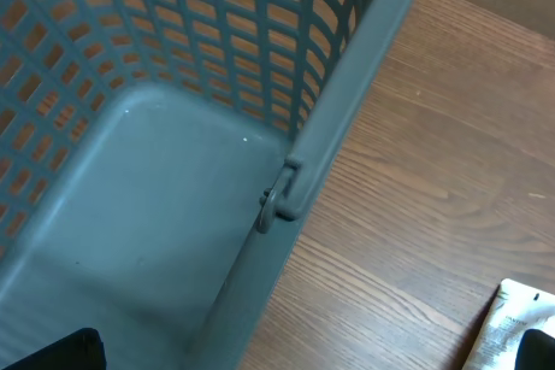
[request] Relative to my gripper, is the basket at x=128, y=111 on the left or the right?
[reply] Left, judging by the image.
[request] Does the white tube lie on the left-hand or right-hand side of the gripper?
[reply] Confirmed: right.
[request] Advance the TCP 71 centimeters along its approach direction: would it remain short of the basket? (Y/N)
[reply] N
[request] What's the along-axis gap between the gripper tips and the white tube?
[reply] The white tube: 22.0 centimeters.
